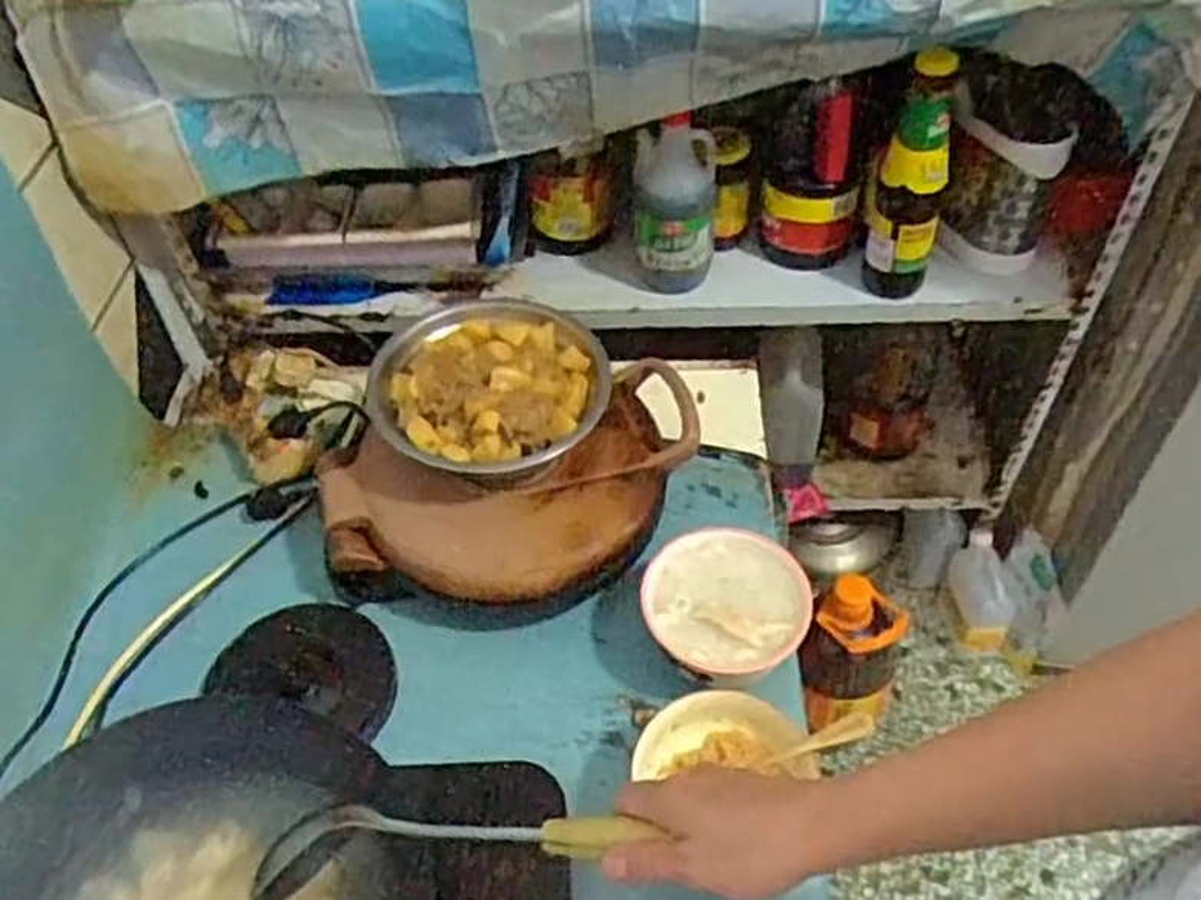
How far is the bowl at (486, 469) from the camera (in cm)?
86.8
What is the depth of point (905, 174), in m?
0.974
